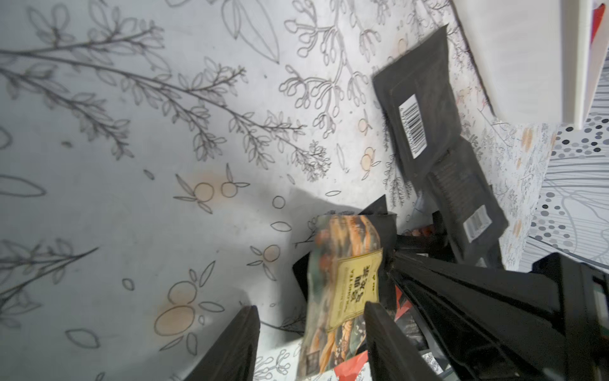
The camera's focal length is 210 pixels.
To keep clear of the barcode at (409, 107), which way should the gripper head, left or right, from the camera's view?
left
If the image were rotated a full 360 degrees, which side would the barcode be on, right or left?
right
